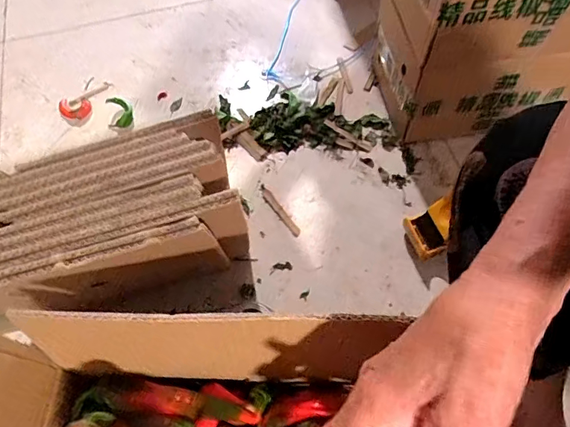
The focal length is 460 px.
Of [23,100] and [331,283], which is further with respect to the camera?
[23,100]

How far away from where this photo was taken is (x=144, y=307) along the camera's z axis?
65.8cm

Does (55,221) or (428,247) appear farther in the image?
(428,247)

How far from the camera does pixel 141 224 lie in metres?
0.34

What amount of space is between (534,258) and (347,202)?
534 millimetres

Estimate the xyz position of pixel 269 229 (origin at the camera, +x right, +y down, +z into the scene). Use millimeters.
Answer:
(-25, 26, 725)

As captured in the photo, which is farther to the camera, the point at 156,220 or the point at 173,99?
the point at 173,99

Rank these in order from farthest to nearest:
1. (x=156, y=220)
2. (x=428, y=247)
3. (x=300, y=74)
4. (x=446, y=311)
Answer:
(x=300, y=74), (x=428, y=247), (x=156, y=220), (x=446, y=311)

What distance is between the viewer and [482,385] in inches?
7.34

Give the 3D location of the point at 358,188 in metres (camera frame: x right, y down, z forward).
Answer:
(0.119, -0.041, 0.744)

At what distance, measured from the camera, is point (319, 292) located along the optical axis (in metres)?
0.68

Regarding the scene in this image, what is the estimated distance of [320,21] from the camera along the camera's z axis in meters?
0.89

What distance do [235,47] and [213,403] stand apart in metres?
0.70

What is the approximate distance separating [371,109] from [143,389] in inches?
23.45

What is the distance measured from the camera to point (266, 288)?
683mm

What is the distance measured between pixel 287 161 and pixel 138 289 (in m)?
0.31

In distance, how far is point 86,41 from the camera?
0.92 meters

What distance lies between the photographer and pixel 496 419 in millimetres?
183

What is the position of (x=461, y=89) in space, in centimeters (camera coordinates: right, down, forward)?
(25.4, -17.9, 66.3)

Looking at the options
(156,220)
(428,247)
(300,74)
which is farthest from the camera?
(300,74)

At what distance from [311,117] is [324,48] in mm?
173

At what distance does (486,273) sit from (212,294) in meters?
0.52

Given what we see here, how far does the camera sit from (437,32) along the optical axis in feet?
1.84
